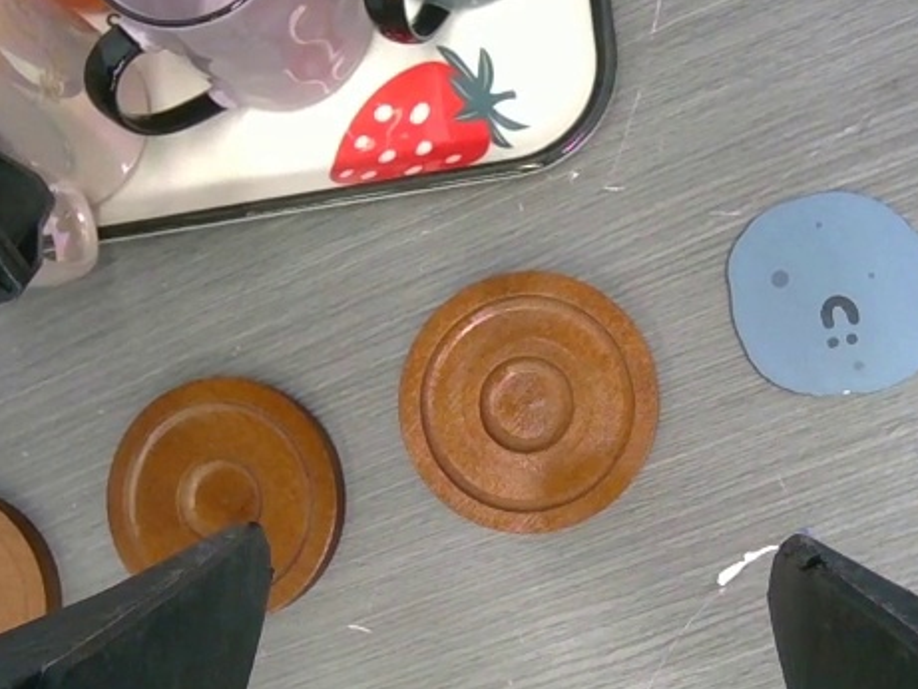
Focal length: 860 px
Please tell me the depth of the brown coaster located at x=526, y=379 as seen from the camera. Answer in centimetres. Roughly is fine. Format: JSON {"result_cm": 36}
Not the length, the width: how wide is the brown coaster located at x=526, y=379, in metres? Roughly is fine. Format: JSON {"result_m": 0.11}
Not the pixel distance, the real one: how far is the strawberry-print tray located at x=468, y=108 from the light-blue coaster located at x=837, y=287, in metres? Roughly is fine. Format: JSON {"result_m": 0.17}
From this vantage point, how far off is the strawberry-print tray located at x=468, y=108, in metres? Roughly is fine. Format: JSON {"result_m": 0.37}
